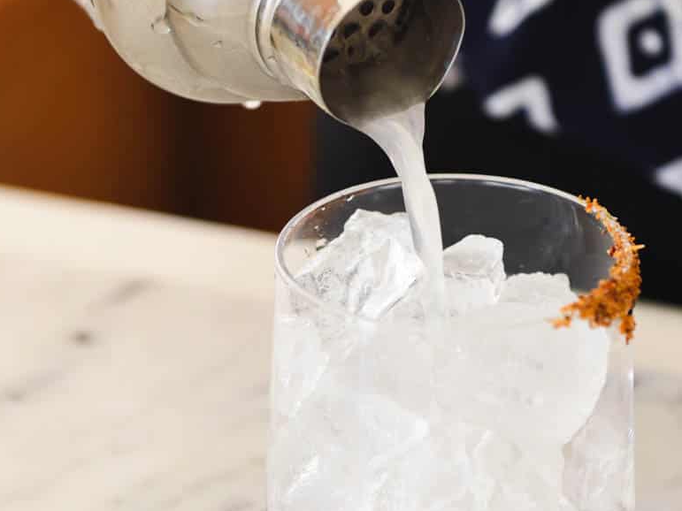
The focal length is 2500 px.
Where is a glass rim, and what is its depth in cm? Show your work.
Pixel: (585, 304)
Edges: (295, 215), (639, 269)
Size in pixels = √((639 − 295)² + (269 − 215)²) = 348 px
Physical size ≈ 7.6 cm
Distance from the camera = focal length × physical size / size in pixels = 2500 × 7.6 / 348 = 54.6 cm
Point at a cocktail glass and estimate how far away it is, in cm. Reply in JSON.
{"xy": [455, 452], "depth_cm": 53.8}
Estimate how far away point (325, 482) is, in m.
0.558
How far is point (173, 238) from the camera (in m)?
0.784
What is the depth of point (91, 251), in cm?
77.5
